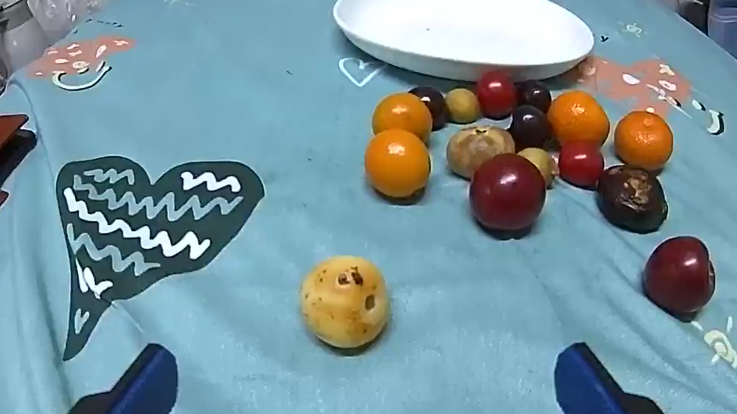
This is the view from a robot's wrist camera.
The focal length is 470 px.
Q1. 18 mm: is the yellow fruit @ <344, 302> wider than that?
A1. Yes

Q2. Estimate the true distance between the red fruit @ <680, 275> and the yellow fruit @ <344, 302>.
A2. 161 mm

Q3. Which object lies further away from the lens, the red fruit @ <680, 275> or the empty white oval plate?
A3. The empty white oval plate

